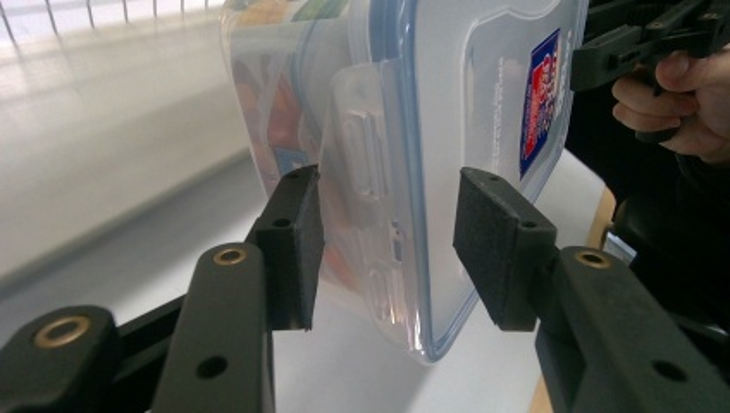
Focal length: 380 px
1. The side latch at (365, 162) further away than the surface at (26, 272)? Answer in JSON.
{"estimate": false}
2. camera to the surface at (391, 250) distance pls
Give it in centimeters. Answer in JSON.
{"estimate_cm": 12.8}
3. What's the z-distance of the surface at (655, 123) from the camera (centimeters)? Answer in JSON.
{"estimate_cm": 25.5}
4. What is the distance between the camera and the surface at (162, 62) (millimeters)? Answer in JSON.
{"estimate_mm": 286}
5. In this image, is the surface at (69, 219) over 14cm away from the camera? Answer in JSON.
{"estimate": true}
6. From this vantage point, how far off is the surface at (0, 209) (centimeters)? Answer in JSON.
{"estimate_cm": 18.7}
